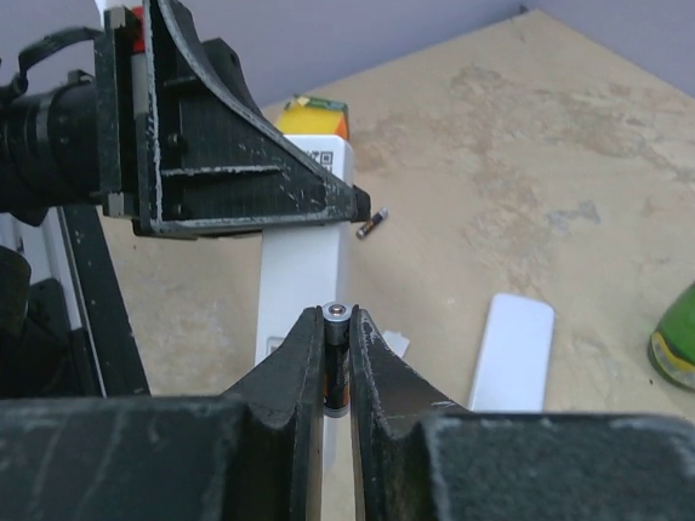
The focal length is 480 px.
Which one is less deep in the scene, the small dark battery seen at [334, 359] or the remote seen at [301, 281]? Answer: the small dark battery
Which one is less deep in the scene, the point at [479, 471] or the point at [529, 108]? Answer: the point at [479, 471]
Which one is less deep in the scene, the point at [602, 104] or the point at [201, 99]? Answer: the point at [201, 99]
How far does the point at [659, 38] lie from the point of view of this shot? Answer: roughly 60.1 cm
Give an estimate of the distance between the remote seen at [301, 281] and the point at [479, 471]. Answer: roughly 17.5 cm
